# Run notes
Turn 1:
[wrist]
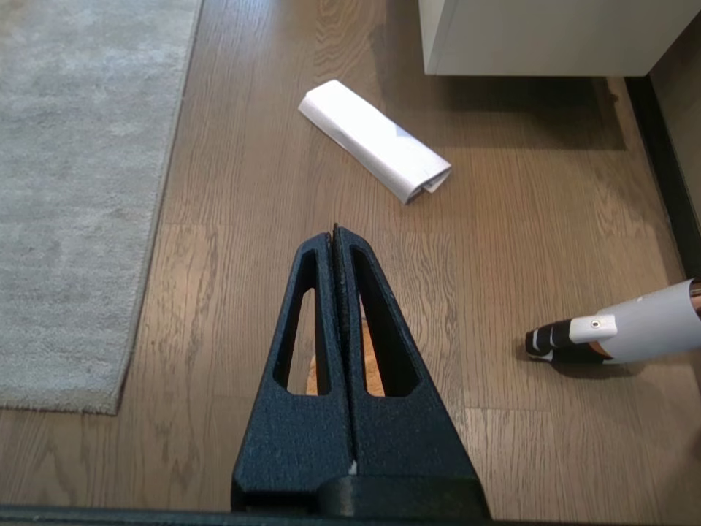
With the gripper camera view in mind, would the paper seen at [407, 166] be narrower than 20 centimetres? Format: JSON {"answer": true}
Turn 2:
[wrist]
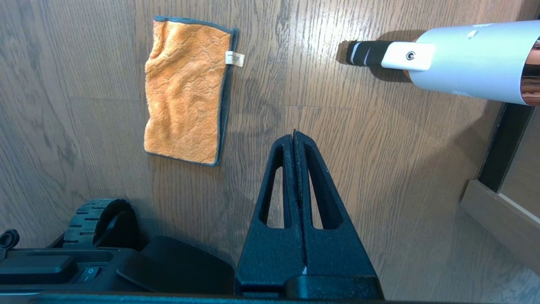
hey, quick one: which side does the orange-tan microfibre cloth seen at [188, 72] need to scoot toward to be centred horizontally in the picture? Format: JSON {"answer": "right"}
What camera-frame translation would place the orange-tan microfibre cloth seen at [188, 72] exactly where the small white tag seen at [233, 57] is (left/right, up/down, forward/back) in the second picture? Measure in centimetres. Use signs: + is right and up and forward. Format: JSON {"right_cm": 7.5, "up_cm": 2.1, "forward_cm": -1.0}
